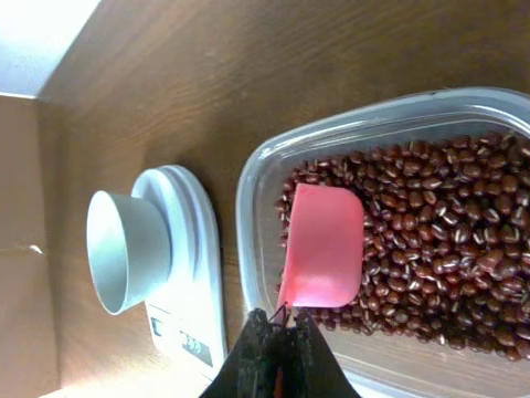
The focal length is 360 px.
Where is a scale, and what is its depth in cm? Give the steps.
Position in the image: (184, 304)
Edges: (169, 166), (193, 368)
Size in the image = √((193 - 169)² + (368 - 166)²) = 203 px
Physical size ≈ 21.4 cm
Distance from the camera = focal length × physical size / size in the image = 360 × 21.4 / 203 = 38.0 cm
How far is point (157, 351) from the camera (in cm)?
48.3
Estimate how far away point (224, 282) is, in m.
0.352
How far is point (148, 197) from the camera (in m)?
0.376
